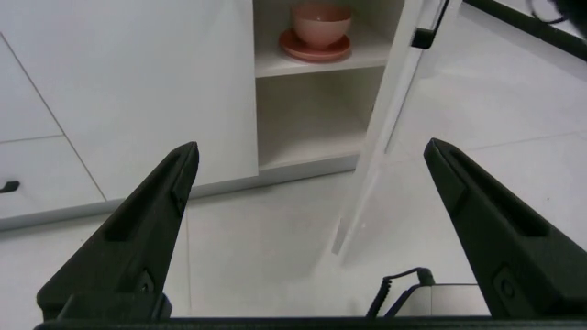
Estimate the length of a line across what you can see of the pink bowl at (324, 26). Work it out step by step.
Actual size ≈ 10.7 cm
Edges: (293, 26), (348, 26)
Apparent size = 348 − 293 = 55 px
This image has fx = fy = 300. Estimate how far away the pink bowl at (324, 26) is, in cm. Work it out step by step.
Distance = focal length × actual size / apparent size = 300 × 10.7 / 55 = 58.4 cm
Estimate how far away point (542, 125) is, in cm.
119.8
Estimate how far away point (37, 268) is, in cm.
68.8
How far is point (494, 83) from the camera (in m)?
1.390
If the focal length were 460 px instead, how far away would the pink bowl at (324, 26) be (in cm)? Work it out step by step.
Distance = focal length × actual size / apparent size = 460 × 10.7 / 55 = 89.5 cm
